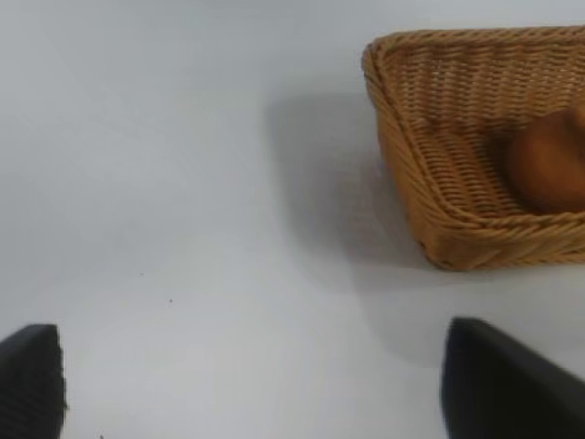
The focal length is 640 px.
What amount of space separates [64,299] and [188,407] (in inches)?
4.32

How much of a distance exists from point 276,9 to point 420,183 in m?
0.32

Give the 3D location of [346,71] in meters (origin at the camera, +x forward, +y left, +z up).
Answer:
(0.592, -0.049, 0.135)

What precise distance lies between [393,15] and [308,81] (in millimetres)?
148

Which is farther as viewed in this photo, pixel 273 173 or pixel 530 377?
pixel 273 173

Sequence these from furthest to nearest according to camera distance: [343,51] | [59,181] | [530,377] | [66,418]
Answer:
[343,51] > [59,181] > [66,418] > [530,377]

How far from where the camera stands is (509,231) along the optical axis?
38.4 centimetres

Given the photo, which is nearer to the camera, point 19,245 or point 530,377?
point 530,377

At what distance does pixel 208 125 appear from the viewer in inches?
20.68

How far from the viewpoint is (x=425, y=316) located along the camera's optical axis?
1.408ft

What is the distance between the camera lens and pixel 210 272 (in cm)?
43.1

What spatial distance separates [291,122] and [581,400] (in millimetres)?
463

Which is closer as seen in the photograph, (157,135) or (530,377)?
(530,377)

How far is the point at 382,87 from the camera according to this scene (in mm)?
462

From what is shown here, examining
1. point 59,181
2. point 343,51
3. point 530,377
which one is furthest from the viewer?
point 343,51

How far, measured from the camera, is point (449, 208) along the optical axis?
1.275ft

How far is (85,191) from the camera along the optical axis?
0.47 m

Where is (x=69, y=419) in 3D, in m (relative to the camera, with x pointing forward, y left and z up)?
(0.359, 0.127, -0.114)

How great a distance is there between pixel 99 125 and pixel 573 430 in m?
0.48

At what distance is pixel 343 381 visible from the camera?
0.39 meters

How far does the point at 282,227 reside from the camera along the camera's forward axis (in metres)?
0.46

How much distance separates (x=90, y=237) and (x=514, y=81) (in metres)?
0.36

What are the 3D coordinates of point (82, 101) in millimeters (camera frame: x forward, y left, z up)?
(528, 173, 98)
